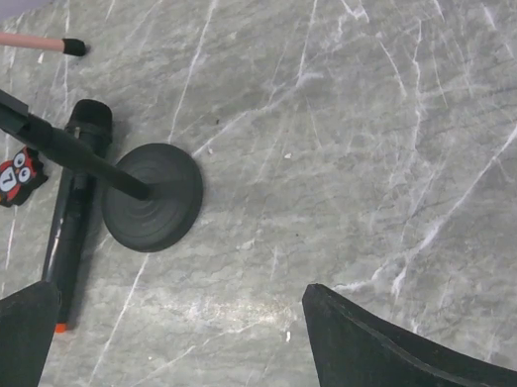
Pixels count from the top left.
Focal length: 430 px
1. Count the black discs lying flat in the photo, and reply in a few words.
One black disc
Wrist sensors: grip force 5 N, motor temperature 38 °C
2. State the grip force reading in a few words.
5 N
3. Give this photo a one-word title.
Tabletop
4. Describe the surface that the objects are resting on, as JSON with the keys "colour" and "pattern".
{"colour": "grey", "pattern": "marble-like with white veins"}
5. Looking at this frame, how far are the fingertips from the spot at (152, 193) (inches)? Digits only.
11
